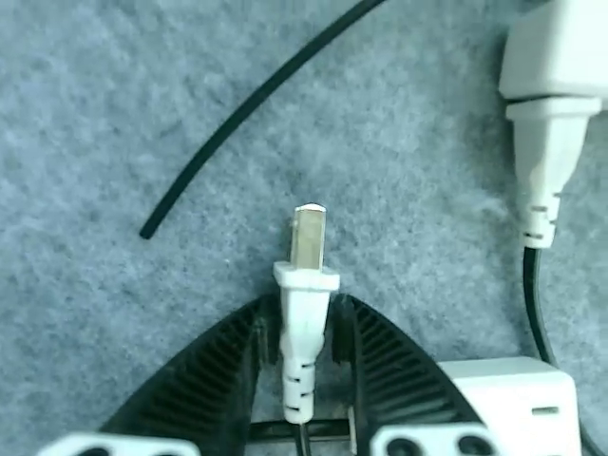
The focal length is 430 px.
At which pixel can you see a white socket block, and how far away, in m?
(503,394), 0.106 m

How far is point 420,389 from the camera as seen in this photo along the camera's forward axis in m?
0.09

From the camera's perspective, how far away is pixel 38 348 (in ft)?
0.38

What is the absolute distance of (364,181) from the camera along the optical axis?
118 mm

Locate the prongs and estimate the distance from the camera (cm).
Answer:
(310,233), 10.6 cm

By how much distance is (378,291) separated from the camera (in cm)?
12.1

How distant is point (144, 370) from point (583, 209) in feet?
0.43

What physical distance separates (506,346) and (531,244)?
0.03 meters

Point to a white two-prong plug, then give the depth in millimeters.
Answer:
[304, 328], 106 millimeters

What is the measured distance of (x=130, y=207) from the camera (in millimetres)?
115

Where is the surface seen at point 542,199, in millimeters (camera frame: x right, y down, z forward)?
(58, -7, 109)

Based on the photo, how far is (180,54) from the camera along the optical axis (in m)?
0.11

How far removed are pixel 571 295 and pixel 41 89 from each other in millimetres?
156

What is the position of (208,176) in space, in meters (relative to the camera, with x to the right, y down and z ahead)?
(-0.029, -0.014, 0.115)

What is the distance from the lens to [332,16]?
114 mm

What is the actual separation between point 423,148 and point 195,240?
0.222ft

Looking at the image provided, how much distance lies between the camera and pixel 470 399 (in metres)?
0.11
